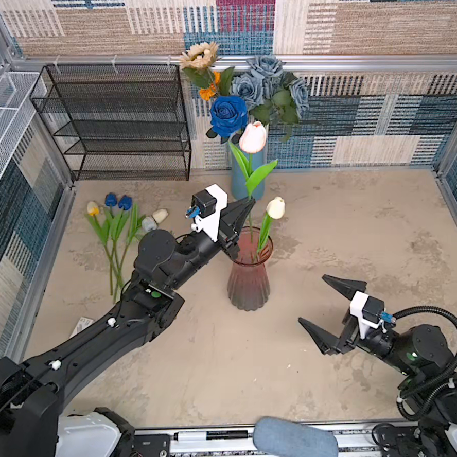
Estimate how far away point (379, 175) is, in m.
1.24
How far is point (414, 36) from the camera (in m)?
0.96
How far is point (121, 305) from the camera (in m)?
0.58
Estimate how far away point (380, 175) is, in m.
1.23
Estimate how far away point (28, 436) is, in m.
0.41
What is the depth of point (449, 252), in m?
1.05
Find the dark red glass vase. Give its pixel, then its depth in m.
(248, 288), 0.999 m
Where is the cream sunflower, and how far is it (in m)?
(196, 61), 0.868 m
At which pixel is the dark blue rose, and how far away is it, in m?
(229, 113), 0.717 m
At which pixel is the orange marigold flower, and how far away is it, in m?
(208, 93), 0.960 m
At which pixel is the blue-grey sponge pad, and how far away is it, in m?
(315, 445), 0.729 m
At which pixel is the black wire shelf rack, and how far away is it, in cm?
(108, 122), 112.8 cm
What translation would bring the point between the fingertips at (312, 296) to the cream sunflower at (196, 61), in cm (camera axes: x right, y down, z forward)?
-23.1, -49.2, 14.1
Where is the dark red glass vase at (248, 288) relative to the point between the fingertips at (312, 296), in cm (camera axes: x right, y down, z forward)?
-11.4, 3.9, 27.1
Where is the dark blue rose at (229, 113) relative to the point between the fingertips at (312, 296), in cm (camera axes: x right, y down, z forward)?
-15.3, -33.8, -1.0
